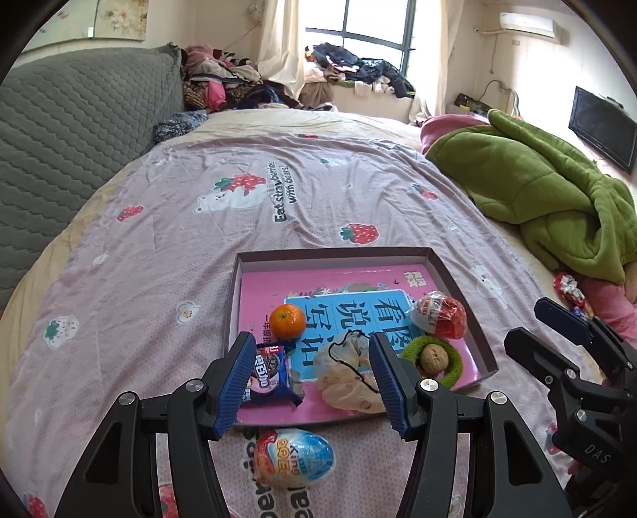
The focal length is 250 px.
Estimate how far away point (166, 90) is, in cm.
86.1
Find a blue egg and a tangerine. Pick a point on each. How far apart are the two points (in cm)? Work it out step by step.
Blue egg: at (295, 458), depth: about 14.5 cm
Tangerine: at (288, 321), depth: about 25.6 cm
Gap in the image plane: about 8.8 cm
Depth gap = 25.6 - 14.5 = 11.1 cm
Total distance = sqrt(gap in the image plane^2 + depth gap^2) = sqrt(8.8^2 + 11.1^2) = 14.2 cm
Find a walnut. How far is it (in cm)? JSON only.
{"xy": [435, 359], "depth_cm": 23.2}
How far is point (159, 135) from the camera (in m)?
0.86
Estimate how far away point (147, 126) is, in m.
0.80
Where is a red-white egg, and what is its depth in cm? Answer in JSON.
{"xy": [440, 315], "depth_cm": 25.3}
